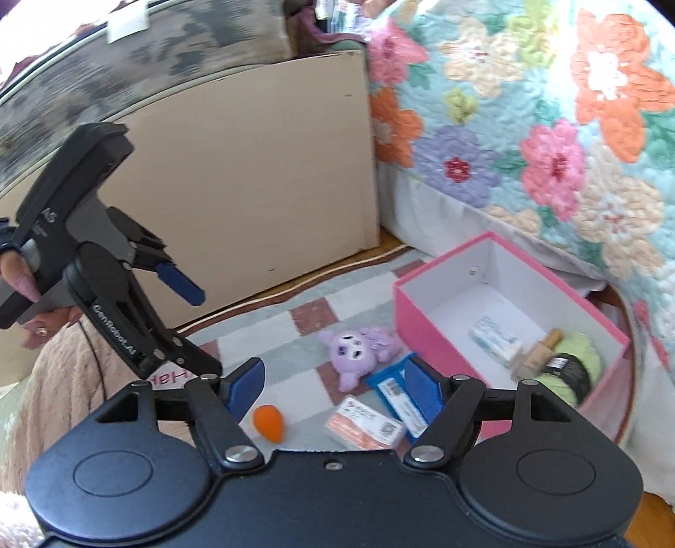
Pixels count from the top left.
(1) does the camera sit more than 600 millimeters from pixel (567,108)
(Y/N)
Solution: N.
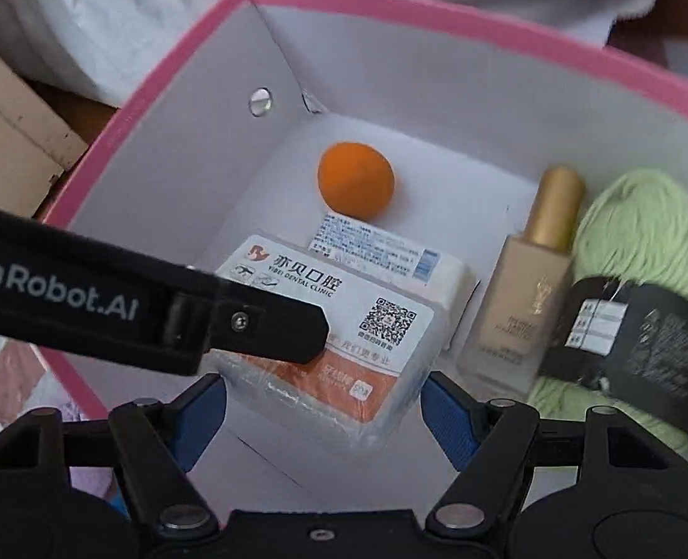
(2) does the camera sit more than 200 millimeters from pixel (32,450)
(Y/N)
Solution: N.
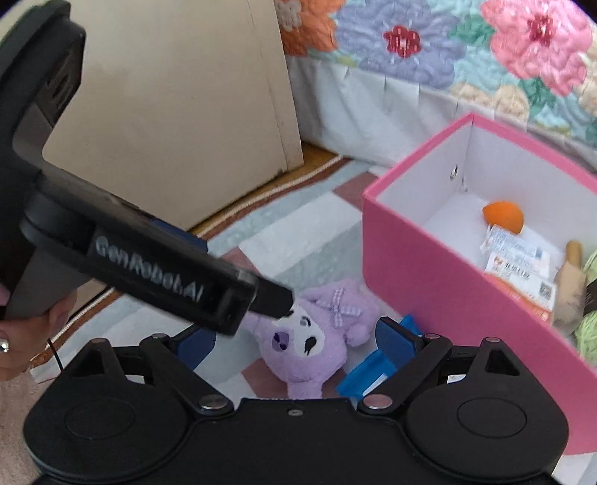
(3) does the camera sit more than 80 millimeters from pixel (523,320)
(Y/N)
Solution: Y.
